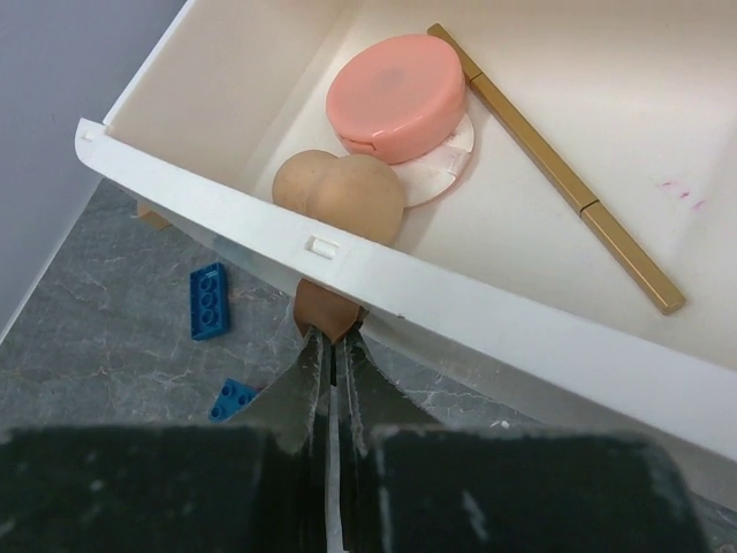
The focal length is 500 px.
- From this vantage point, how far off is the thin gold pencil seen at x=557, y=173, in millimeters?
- Around 178 mm.
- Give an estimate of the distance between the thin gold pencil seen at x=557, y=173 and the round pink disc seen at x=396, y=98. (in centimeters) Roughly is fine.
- The distance is about 6 cm.
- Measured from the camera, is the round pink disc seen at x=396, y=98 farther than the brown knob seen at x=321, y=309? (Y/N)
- Y
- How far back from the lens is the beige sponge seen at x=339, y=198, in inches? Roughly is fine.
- The camera is 7 in from the beige sponge seen at x=339, y=198.
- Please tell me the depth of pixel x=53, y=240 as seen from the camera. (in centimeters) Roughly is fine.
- Its depth is about 59 cm.
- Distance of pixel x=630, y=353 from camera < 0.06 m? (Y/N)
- N
